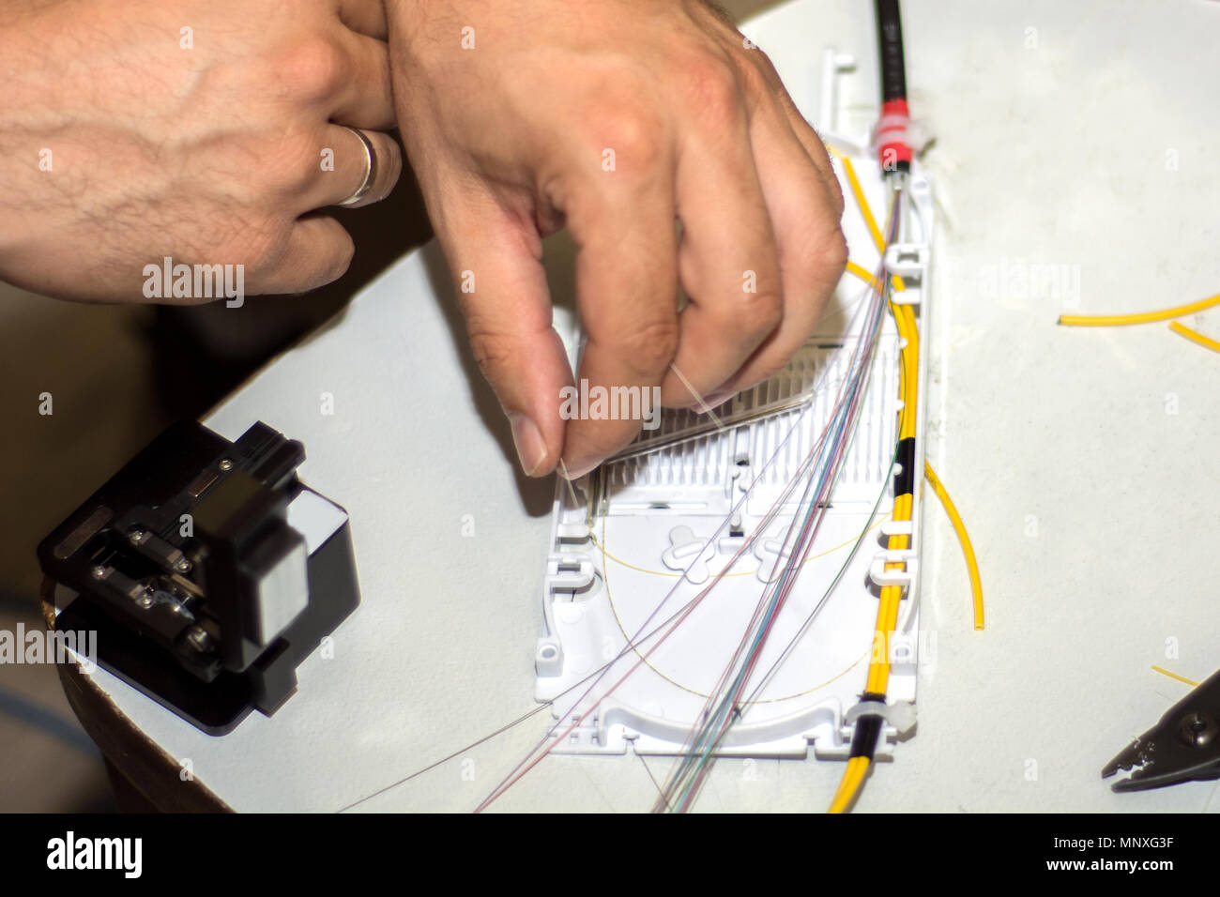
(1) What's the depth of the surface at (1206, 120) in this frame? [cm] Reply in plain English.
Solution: The camera sees the surface at (1206, 120) at a depth of 54.5 centimetres.
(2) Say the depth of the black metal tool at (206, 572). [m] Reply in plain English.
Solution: The z-distance from the camera to the black metal tool at (206, 572) is 0.442 metres.
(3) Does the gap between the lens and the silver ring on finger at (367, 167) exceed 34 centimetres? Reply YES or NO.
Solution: YES
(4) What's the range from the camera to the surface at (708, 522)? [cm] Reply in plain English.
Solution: In camera coordinates, the surface at (708, 522) has a depth of 48.2 centimetres.
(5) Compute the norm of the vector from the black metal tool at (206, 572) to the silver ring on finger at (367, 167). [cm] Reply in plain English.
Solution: The real-world distance between the black metal tool at (206, 572) and the silver ring on finger at (367, 167) is approximately 12.4 centimetres.
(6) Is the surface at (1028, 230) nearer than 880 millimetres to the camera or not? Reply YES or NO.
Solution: YES
